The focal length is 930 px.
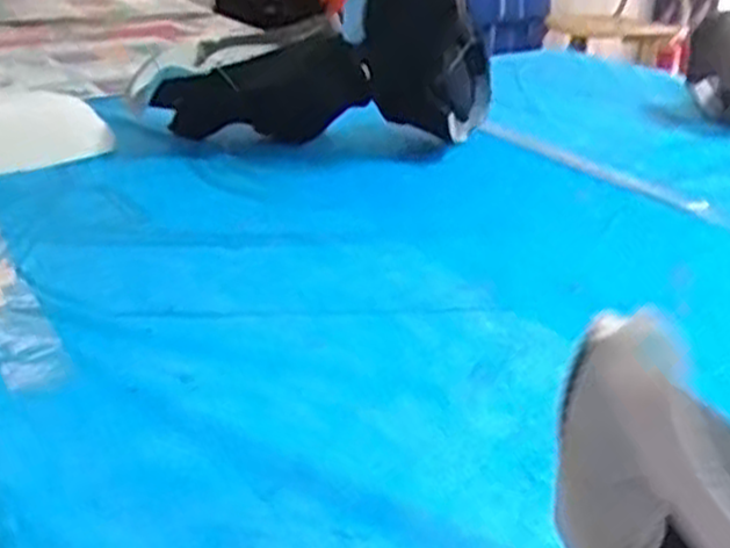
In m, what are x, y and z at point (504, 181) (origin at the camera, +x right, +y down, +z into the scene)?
(0.149, -0.099, 0.993)

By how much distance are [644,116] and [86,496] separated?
947 millimetres

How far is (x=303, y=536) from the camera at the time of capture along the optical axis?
0.474 m

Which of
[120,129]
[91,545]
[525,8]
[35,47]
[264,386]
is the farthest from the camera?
[525,8]

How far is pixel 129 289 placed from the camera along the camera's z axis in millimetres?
754

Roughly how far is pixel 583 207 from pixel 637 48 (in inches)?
74.61

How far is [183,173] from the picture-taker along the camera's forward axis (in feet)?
3.363

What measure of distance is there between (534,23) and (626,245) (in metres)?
2.129

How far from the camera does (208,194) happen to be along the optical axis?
963mm

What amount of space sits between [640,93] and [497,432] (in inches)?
35.73

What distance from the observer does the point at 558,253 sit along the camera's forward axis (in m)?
0.808

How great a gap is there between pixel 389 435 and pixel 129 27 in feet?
4.714

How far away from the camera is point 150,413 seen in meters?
0.577

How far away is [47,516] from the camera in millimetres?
483

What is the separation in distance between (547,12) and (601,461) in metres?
2.619

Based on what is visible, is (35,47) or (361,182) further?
(35,47)

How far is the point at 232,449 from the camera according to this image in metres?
0.539

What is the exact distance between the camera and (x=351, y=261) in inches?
30.19

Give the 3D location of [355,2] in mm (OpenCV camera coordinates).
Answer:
(-10, -282, 960)

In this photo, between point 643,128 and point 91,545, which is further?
point 643,128

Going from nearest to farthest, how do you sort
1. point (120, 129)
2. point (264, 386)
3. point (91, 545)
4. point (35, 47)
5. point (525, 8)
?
point (91, 545), point (264, 386), point (120, 129), point (35, 47), point (525, 8)

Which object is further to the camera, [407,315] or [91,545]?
[407,315]

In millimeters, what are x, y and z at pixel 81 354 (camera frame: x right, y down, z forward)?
(-201, 57, 655)
